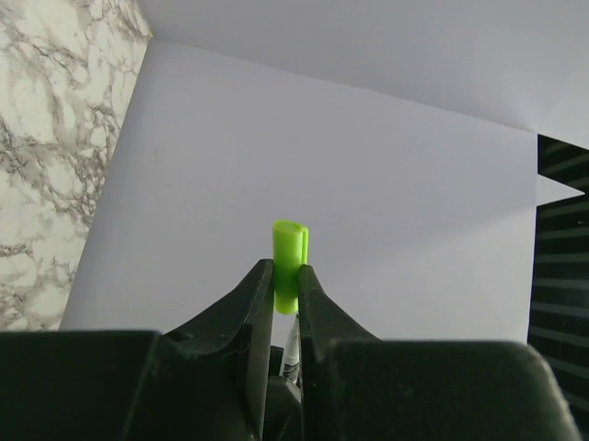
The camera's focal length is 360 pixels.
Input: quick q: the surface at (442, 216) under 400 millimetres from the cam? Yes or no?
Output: no
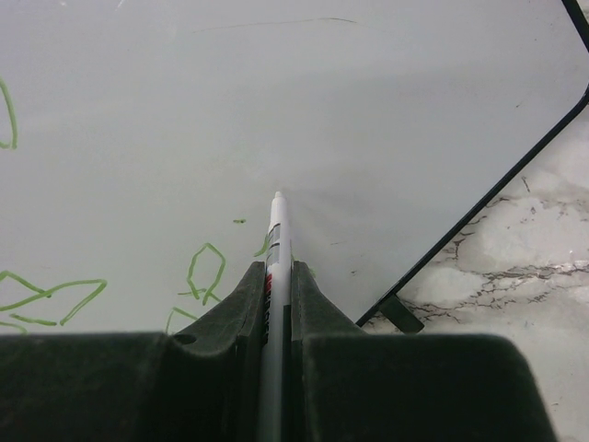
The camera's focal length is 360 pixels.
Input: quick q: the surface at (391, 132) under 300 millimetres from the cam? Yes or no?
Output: yes
